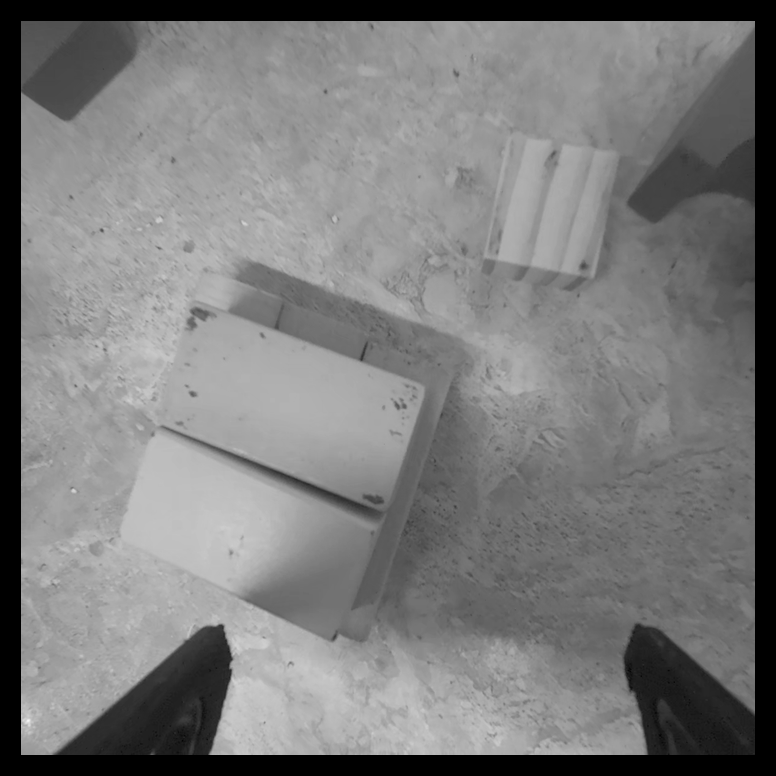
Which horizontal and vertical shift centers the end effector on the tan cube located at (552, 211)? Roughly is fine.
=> Approximately 3cm right and 8cm up.
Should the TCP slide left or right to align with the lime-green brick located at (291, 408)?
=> Left, judging by the image.
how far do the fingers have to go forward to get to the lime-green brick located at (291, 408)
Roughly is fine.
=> 3cm.
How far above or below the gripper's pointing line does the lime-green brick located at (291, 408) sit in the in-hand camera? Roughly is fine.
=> Offset is 4cm up.
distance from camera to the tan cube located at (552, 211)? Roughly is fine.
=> 11cm, roughly.
